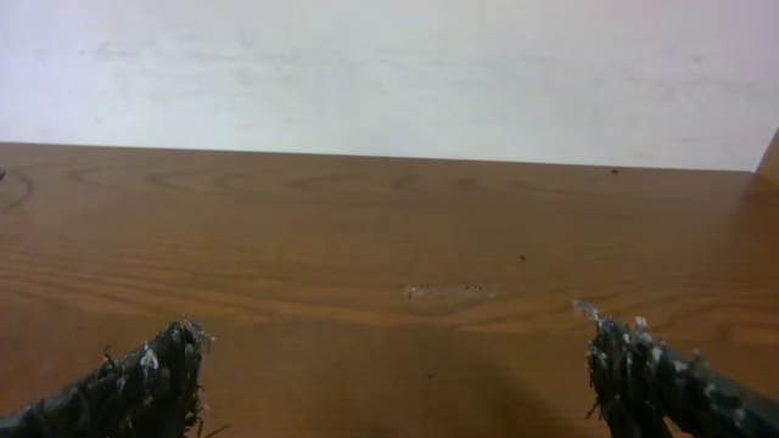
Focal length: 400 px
Do you know how far the fingertips are from the pale scuff seen at x=450, y=292 in mm? Leave out the unit.
=> 273
